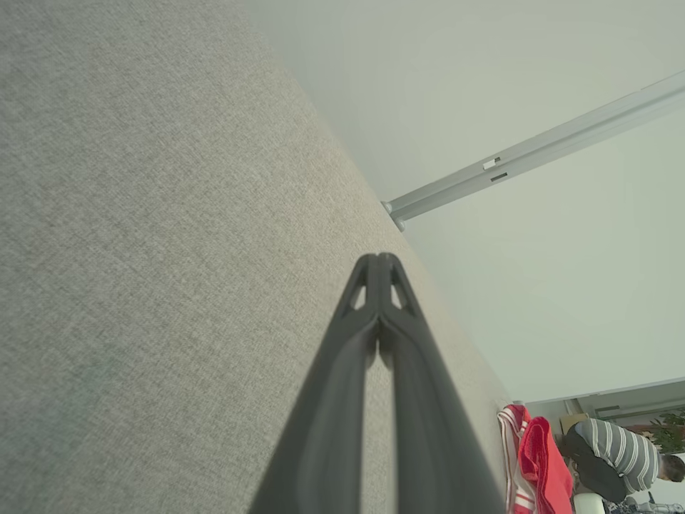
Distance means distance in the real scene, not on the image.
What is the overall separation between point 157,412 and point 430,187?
0.68m

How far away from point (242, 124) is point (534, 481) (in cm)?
52.2

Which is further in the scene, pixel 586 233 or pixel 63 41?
pixel 586 233

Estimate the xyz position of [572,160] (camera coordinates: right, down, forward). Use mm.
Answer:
(447, -186, 637)

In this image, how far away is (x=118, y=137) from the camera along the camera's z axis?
0.17 m

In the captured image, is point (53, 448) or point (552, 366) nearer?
point (53, 448)

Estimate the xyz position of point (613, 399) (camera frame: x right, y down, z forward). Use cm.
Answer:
(284.6, 150.4, 344.5)

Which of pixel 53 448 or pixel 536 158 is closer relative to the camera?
pixel 53 448

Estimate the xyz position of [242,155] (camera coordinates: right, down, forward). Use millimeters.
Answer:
(-66, -67, 236)

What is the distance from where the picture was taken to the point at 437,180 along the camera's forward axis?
2.378 ft

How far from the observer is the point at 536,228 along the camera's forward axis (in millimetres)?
752

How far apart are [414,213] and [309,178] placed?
539 millimetres

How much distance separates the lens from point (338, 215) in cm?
31.5

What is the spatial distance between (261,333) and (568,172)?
70.1 cm

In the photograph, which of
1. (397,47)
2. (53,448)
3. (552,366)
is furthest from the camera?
(552,366)

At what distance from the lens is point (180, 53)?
224 mm

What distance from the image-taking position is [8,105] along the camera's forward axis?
13.8 centimetres

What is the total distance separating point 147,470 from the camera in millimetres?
141

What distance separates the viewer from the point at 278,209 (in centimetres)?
24.8

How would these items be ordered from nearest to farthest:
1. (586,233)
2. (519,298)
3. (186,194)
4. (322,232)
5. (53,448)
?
(53,448)
(186,194)
(322,232)
(586,233)
(519,298)

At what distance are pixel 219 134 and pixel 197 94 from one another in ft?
0.09

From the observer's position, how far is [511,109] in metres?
0.59

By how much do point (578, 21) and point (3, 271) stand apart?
0.69m
